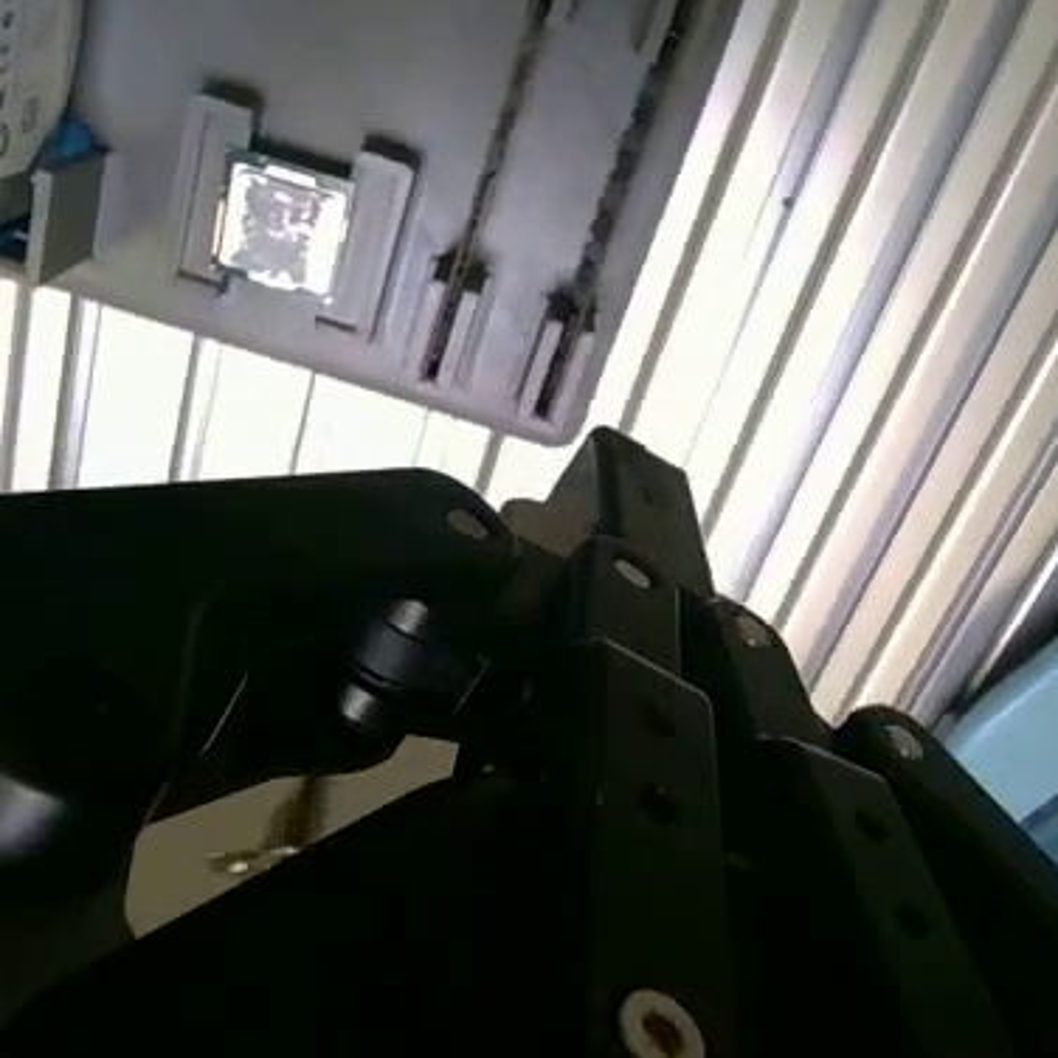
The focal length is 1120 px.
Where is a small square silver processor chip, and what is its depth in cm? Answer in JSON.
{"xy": [282, 232], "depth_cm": 32.5}
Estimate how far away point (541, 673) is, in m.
0.10
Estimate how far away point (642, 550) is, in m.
0.13
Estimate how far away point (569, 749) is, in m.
0.09
